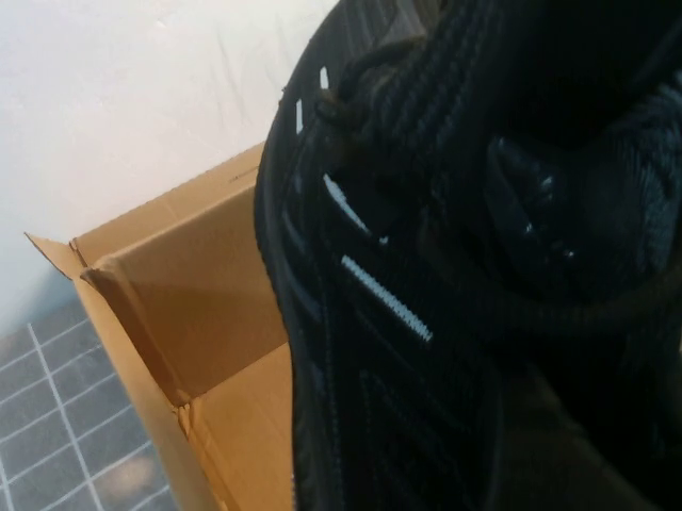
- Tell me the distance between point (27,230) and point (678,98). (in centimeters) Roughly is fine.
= 53
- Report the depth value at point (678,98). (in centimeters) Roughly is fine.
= 7
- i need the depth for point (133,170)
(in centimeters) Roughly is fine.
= 54
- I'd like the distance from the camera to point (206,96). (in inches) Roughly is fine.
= 21
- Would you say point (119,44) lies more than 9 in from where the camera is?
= yes
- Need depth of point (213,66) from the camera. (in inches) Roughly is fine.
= 21
